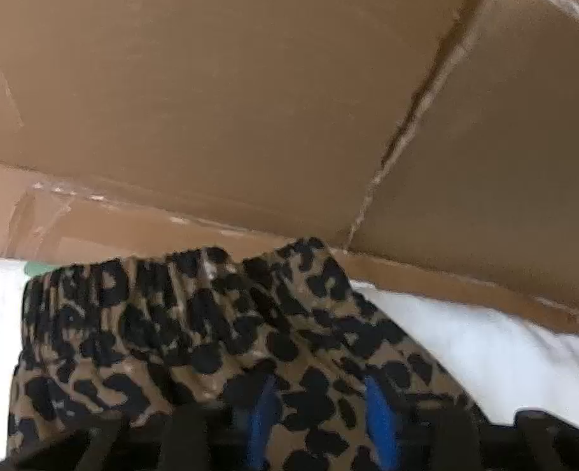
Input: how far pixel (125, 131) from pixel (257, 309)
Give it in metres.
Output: 0.120
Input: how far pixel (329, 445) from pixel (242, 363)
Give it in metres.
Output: 0.051
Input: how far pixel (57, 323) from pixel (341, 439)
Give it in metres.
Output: 0.135
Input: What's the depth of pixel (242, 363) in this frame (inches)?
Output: 7.6
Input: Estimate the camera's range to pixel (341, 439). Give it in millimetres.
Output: 184
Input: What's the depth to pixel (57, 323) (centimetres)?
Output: 19.0
